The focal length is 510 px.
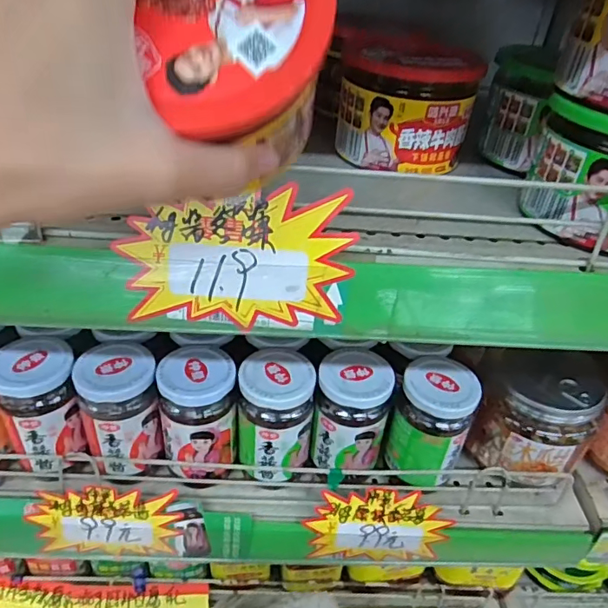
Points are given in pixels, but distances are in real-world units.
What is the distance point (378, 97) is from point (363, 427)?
244 mm

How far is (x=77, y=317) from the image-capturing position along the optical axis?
0.268 metres

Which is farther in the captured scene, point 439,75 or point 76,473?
point 76,473

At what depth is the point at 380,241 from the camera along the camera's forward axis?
0.992 ft

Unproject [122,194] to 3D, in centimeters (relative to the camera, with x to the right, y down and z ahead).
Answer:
(-6.0, -3.6, 16.9)

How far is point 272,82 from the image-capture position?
0.590 ft

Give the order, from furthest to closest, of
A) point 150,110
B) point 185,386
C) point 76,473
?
point 76,473 > point 185,386 > point 150,110

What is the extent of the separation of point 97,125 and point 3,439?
0.354 metres

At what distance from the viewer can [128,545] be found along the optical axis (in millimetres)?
412

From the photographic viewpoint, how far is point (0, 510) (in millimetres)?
406

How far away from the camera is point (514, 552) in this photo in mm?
443

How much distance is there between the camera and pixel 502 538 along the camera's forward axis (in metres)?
0.445

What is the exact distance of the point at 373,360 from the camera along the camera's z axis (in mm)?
415

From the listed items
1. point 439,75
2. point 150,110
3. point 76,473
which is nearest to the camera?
point 150,110

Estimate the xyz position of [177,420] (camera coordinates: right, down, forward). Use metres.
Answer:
(-0.096, 0.089, 0.389)

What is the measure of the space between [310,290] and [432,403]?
170mm

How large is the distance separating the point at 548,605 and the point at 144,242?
622 millimetres

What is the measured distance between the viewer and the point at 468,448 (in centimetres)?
47.8

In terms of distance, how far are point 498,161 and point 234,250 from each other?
24.3cm

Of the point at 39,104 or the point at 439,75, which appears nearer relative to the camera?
the point at 39,104

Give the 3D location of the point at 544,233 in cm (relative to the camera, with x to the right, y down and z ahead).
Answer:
(15.0, -4.4, 31.9)

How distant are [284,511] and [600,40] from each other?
0.384m

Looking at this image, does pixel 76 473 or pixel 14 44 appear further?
pixel 76 473
